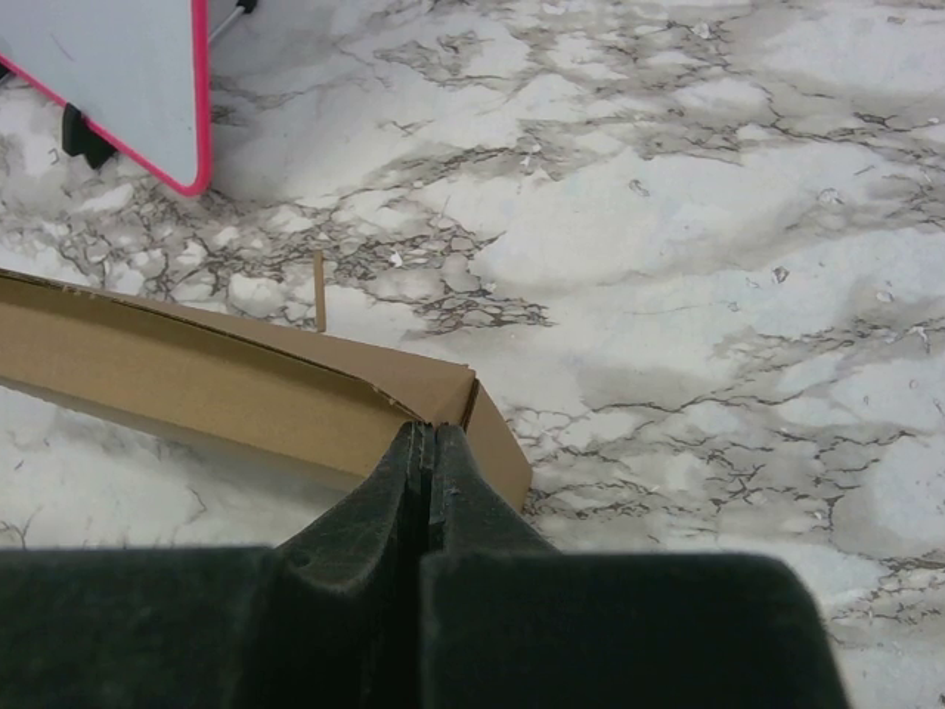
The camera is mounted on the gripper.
If the left and right halves of the photo were swapped, would the part of the paper box seen at (279, 395) end up in the left half?
no
To tow the small wooden stick seen at (319, 259) toward the nearer side edge of the picture, do you pull it left?
yes
A vertical line starts at the photo's centre and slides sideways. To cross the whiteboard seen at (110, 55) before reaching a side edge, which way should it slide, left or right?
left
